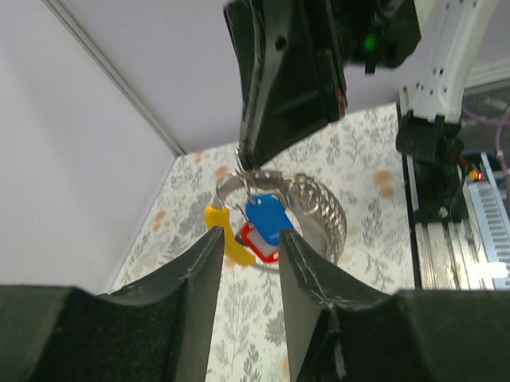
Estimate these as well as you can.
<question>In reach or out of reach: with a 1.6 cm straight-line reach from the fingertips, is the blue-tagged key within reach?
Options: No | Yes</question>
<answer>No</answer>
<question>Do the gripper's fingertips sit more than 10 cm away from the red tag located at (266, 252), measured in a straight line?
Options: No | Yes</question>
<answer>No</answer>
